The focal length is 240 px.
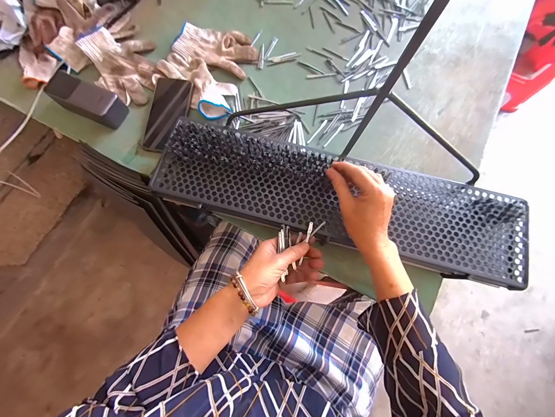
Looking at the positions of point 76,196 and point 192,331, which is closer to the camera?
point 192,331

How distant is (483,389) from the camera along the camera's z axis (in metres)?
0.985

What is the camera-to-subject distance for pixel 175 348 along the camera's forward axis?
298mm

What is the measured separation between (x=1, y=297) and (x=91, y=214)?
40.0cm

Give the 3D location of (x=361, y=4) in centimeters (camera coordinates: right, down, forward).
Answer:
(20.6, -50.0, 59.2)

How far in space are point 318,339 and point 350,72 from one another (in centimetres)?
56.2

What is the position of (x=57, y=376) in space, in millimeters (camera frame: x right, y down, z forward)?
(-858, 656, 941)

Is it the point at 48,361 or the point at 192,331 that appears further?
the point at 48,361

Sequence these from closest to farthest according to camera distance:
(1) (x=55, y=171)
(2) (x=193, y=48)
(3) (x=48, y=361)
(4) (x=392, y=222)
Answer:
(4) (x=392, y=222), (2) (x=193, y=48), (1) (x=55, y=171), (3) (x=48, y=361)

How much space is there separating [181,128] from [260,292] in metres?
0.298

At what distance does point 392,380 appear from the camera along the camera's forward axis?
0.988 ft

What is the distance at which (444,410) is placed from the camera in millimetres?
255

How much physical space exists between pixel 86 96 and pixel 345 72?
52.7cm

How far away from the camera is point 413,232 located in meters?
0.379

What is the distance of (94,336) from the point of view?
0.983 m

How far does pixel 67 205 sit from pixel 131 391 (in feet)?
3.201

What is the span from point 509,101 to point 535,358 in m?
1.191

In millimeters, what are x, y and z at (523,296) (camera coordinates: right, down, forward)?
(1072, 385, 1052)

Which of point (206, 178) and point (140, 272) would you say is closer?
point (206, 178)

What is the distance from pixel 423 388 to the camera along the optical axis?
269 mm

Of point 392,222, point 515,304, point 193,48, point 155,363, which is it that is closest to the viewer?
point 155,363

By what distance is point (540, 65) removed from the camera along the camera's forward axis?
52.97 inches

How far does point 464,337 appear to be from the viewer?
1.010 m
